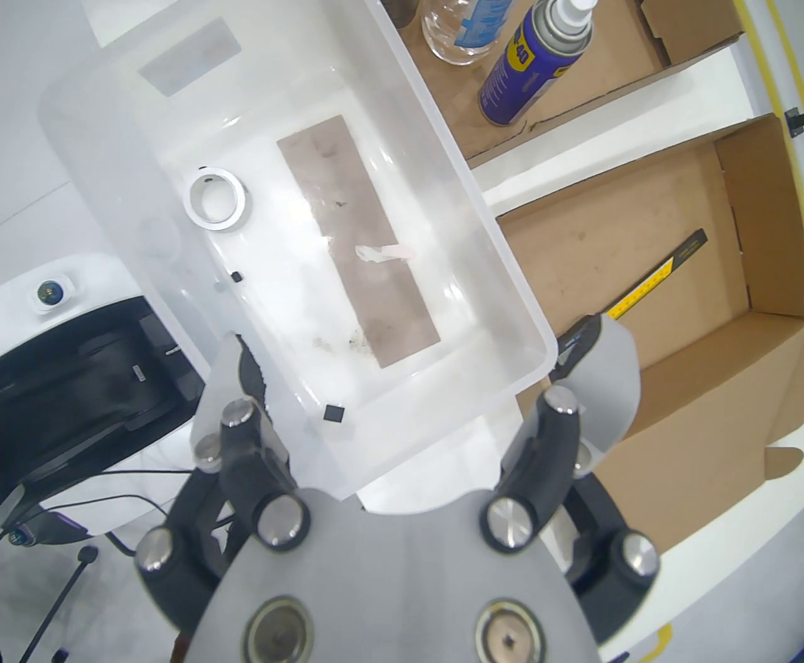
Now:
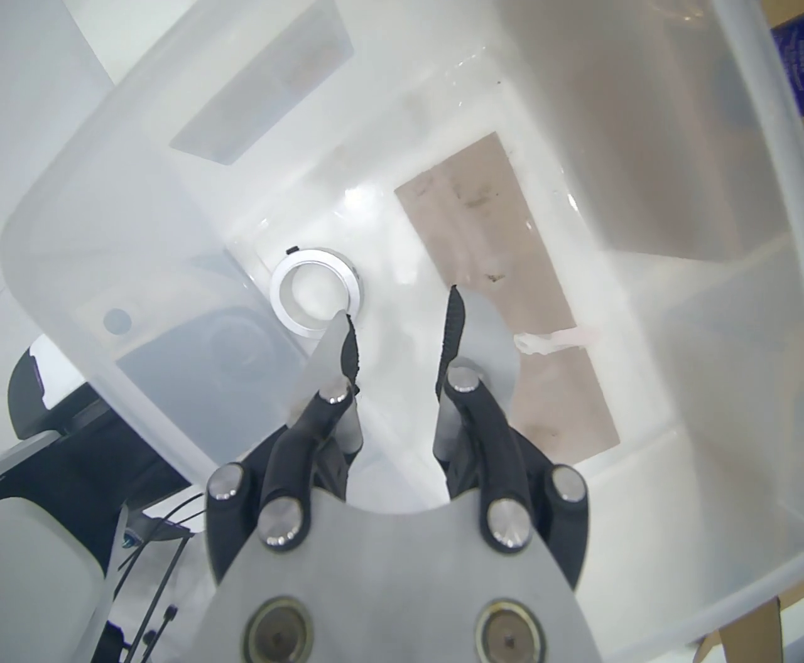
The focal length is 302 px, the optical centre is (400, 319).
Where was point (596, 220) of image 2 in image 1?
[404, 173]
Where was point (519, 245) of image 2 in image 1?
[357, 185]
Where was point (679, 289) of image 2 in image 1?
[439, 202]
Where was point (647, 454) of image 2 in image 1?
[464, 354]
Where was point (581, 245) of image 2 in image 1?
[397, 189]
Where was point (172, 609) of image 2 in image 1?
[62, 653]
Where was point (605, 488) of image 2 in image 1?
[435, 378]
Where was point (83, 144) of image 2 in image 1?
[98, 56]
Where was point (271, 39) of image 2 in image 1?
[193, 30]
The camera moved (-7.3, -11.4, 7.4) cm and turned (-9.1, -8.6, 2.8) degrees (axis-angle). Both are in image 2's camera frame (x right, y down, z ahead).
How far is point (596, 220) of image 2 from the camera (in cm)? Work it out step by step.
In image 1: (404, 173)
Lens distortion: small
Without the rotation = (404, 173) rotated by (9.1, 8.6, -2.8) degrees = (443, 105)
Parallax in x = 443 − 596 = -153 px
Pixels from centre = 443 − 400 = 43 px
Depth = (focal length × move right − pixels from centre × move ahead) ÷ parallax = (302 × (-7.3) − 43 × 7.4) ÷ (-153) = (-2204.6 − 318.2) ÷ (-153) = -2522.8 ÷ (-153) = 16.5 cm
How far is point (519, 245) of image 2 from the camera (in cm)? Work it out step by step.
In image 1: (357, 185)
Lens distortion: small
Without the rotation = (357, 185) rotated by (9.1, 8.6, -2.8) degrees = (393, 126)
Parallax in x = 393 − 519 = -126 px
Pixels from centre = 393 − 400 = -7 px
Depth = (focal length × move right − pixels from centre × move ahead) ÷ parallax = (302 × (-7.3) − (-7) × 7.4) ÷ (-126) = (-2204.6 − (-51.8)) ÷ (-126) = -2152.8 ÷ (-126) = 17.1 cm
